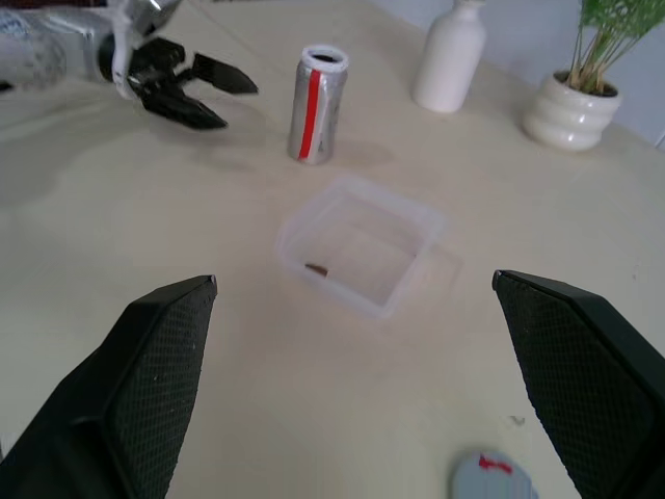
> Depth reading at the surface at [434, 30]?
Depth: 54.3 cm.
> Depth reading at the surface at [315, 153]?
Depth: 43.9 cm.
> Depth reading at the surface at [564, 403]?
Depth: 7.3 cm.
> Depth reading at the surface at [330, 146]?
Depth: 44.4 cm.
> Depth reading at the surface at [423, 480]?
Depth: 22.9 cm.
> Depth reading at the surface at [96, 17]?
Depth: 34.5 cm.
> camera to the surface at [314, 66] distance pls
It's 38.4 cm away.
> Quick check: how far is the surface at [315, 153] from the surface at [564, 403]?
Close to 39.1 cm.
